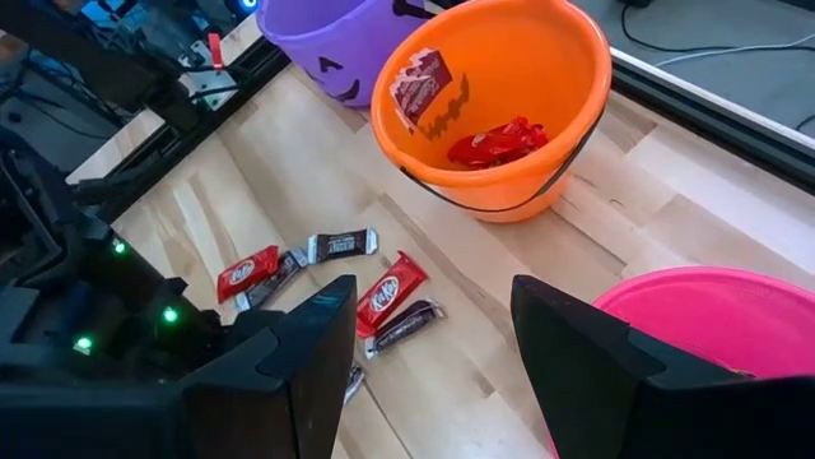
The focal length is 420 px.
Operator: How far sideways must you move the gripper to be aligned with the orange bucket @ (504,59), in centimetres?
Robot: right 7.3 cm
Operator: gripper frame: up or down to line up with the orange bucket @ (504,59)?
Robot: up
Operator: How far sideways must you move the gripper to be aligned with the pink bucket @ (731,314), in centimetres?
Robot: right 16.5 cm
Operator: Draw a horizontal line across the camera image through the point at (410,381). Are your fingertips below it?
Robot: no
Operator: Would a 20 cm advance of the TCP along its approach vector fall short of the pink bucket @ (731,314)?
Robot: no
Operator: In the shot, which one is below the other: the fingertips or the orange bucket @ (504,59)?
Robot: the fingertips
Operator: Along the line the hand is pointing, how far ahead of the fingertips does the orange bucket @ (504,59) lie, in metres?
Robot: around 0.286 m
